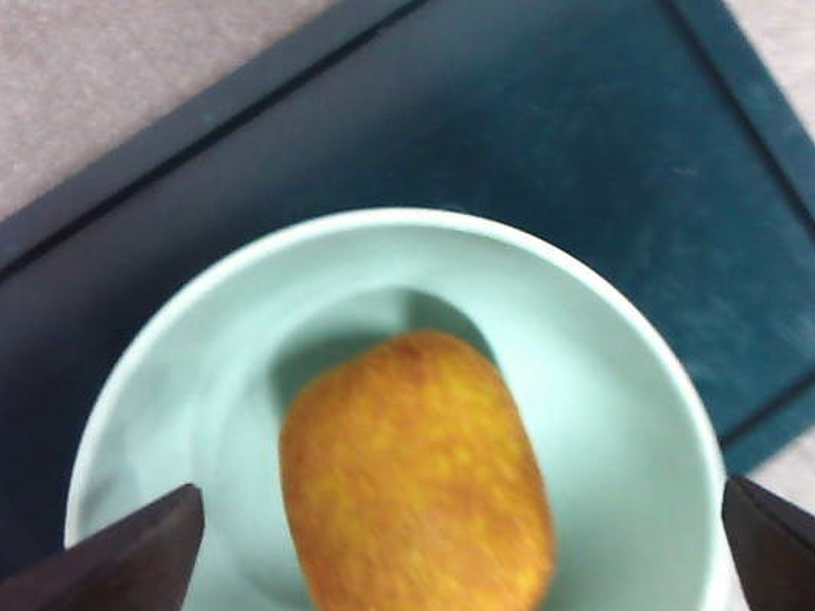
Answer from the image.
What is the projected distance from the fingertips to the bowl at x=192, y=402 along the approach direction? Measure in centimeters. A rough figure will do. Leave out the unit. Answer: 4
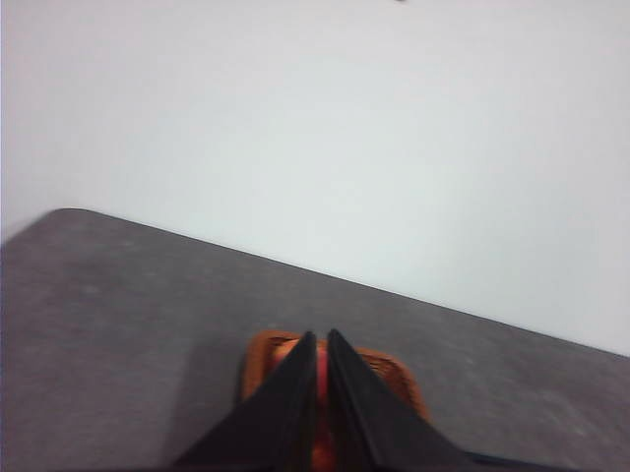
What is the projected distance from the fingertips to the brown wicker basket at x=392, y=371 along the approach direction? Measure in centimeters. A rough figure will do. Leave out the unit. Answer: 34
